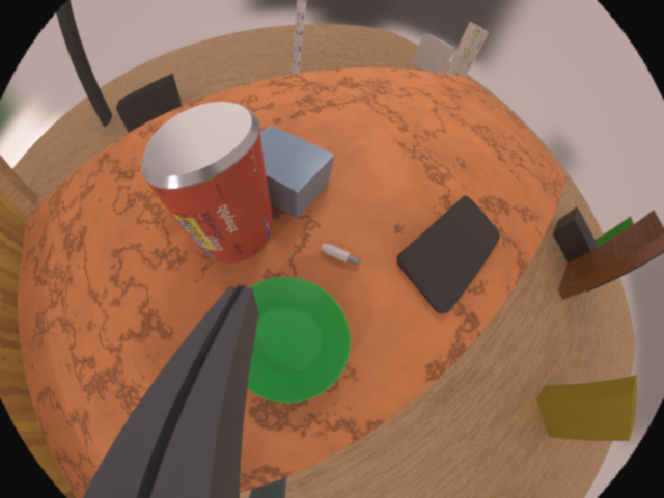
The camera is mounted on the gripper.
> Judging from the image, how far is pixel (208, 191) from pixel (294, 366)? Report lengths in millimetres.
Around 132 mm.
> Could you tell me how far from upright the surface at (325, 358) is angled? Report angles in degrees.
Around 44°.
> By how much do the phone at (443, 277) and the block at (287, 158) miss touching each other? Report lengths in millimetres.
Around 98 mm.
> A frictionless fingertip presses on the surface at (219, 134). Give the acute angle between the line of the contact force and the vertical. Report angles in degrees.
Around 0°.
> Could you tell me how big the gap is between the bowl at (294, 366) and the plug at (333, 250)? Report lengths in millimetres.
Around 39 mm.
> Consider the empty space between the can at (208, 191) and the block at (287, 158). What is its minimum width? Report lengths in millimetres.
Around 5 mm.
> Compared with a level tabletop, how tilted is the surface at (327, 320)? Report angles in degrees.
Around 46°.
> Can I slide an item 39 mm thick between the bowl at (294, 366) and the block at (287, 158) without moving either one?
Yes.
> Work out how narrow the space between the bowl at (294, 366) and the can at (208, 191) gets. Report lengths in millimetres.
Around 29 mm.
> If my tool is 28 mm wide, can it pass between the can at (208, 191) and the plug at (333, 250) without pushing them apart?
Yes.
